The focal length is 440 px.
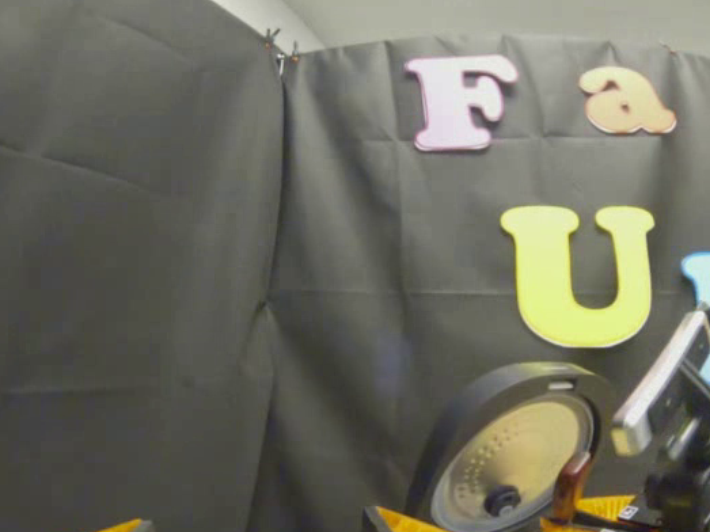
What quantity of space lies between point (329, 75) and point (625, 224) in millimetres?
900

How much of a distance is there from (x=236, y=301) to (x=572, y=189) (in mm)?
789

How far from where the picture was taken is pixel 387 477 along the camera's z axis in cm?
85.6

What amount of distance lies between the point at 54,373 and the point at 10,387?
0.076m

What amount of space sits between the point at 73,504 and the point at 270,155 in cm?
97.9

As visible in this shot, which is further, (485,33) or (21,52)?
(485,33)

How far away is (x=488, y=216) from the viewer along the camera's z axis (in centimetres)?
92.2

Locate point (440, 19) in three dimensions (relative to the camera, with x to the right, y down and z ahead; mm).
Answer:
(650, -1791, 2358)

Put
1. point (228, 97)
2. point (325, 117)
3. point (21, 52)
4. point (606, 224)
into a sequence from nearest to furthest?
point (21, 52)
point (606, 224)
point (228, 97)
point (325, 117)

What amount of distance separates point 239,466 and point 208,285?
1.437ft

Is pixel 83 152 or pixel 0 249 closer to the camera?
pixel 0 249

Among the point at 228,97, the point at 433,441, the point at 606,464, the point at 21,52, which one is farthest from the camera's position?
the point at 228,97

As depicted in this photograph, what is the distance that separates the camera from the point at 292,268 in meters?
0.999

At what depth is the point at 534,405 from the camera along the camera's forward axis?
1.341 feet

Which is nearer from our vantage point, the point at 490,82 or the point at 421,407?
the point at 421,407

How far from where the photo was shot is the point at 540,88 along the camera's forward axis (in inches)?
37.77

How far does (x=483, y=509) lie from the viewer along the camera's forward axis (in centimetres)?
44.3

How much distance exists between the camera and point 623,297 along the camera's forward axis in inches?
30.28

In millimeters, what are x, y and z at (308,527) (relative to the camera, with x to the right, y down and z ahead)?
(-77, 709, 866)

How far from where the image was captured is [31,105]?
492 mm

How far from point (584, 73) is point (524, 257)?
2.016 ft

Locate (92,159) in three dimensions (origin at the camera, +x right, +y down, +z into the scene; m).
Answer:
(-0.416, -0.212, 0.598)

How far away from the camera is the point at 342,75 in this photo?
1154 millimetres
